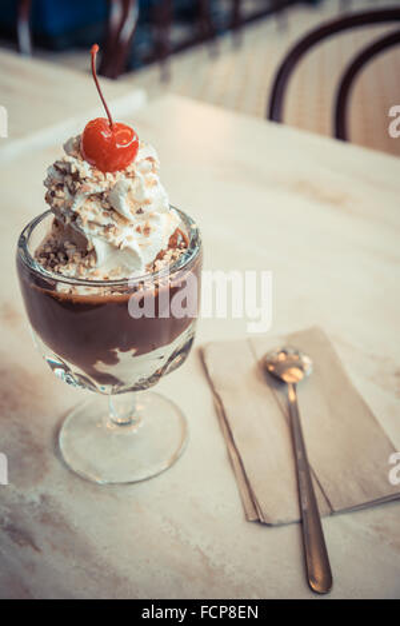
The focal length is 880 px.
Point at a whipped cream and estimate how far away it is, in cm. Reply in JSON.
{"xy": [108, 214], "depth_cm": 41.2}
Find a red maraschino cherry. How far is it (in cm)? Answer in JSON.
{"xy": [107, 136], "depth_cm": 40.5}
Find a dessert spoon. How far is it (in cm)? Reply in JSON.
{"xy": [307, 497], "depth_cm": 42.4}
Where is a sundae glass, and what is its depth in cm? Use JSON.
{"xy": [114, 298], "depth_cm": 40.2}
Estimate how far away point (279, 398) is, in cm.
47.9
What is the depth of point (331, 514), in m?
0.419
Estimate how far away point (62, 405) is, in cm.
48.1
